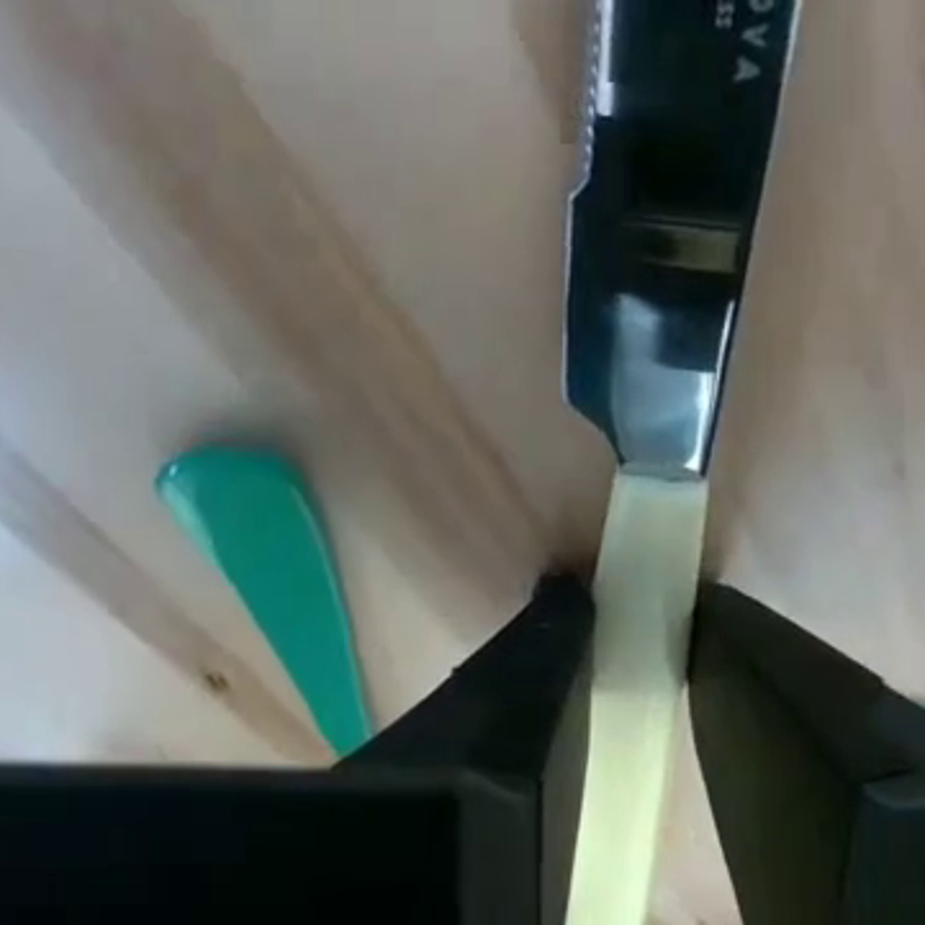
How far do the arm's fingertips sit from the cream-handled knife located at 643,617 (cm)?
2.1 centimeters
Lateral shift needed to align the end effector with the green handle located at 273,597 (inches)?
1.7 inches left
